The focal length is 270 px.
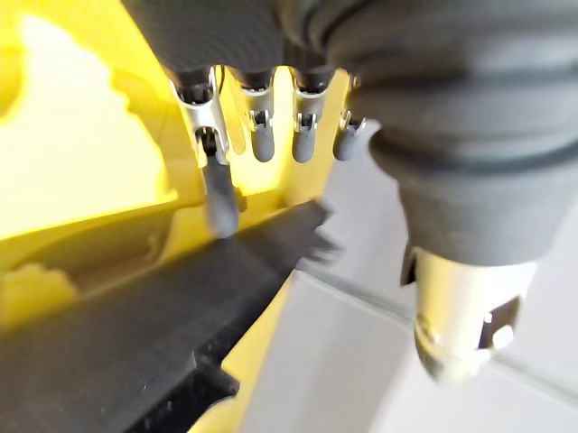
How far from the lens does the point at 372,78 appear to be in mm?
51

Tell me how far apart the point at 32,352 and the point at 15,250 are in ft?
0.188

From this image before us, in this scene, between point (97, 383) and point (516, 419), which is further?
point (516, 419)

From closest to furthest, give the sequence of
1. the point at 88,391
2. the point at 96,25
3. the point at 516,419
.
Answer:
1. the point at 88,391
2. the point at 96,25
3. the point at 516,419

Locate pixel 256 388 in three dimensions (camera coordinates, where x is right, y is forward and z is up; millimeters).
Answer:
(-85, 603, -363)

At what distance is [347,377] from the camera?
0.549 metres

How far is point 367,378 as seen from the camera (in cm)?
54.0

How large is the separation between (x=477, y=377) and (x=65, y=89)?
657 millimetres

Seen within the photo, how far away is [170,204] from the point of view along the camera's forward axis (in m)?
0.162

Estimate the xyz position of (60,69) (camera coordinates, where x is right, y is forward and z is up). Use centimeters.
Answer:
(-9.6, 11.1, 6.3)

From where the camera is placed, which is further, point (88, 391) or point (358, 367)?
point (358, 367)

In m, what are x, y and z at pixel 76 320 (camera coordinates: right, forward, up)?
(-0.079, 0.099, -0.035)

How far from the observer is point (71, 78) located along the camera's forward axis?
11.5 cm

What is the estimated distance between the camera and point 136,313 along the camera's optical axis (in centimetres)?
11.1

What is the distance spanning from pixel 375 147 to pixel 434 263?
0.033 metres

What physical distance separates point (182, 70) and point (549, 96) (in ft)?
0.261

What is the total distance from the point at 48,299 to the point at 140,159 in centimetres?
7.7

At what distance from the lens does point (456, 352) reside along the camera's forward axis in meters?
0.102

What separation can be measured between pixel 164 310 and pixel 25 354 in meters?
0.043

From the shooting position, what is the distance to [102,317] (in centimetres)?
10.4

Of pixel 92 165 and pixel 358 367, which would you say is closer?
pixel 92 165

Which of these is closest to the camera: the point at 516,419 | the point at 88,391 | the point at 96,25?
the point at 88,391

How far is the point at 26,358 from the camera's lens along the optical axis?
8.3cm
